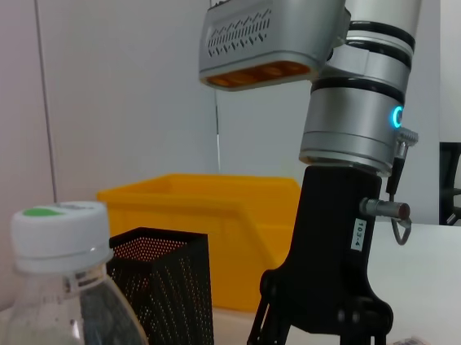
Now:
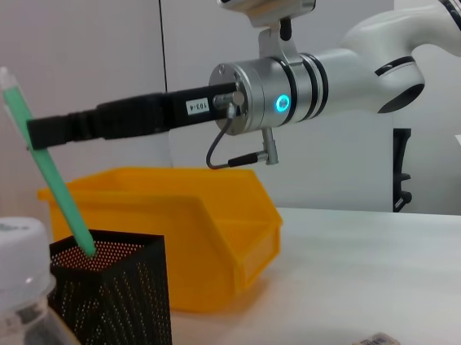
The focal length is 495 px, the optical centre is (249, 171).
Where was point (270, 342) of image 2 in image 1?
[306, 340]
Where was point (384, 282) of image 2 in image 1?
[422, 291]
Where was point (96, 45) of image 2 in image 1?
[152, 60]
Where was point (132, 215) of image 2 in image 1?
[180, 216]
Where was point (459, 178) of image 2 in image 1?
out of view
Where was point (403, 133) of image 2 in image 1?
[455, 148]
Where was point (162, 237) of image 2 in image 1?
[205, 235]
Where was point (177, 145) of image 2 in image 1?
[224, 154]
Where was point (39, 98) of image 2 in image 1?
[99, 109]
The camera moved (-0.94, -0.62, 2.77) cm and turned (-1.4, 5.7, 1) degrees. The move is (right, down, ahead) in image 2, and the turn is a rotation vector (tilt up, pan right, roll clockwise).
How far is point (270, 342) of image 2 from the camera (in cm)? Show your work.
Same point in image 1: (306, 340)
Lens distortion: small
With the camera's turn undone = (306, 340) rotated by (1.4, -5.7, -1) degrees = (259, 325)
Shift in y = 325 - 342 = -17 px
Pixels from centre = 325 - 171 = 154 px
Depth = (focal length * move down - pixels from centre * move ahead) / shift = (495 * (-0.62) - 154 * 2.77) / (-17) = (-306.9 - 426.58) / (-17) = -733.48 / (-17) = 43.1 cm
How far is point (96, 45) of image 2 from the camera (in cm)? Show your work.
Same point in image 1: (152, 60)
Lens distortion: small
With the camera's turn undone = (152, 60) rotated by (1.4, -5.7, -1) degrees = (97, 46)
Shift in x = 97 - 96 = 1 px, too small to triangulate
Estimated depth ~ 72.3 cm
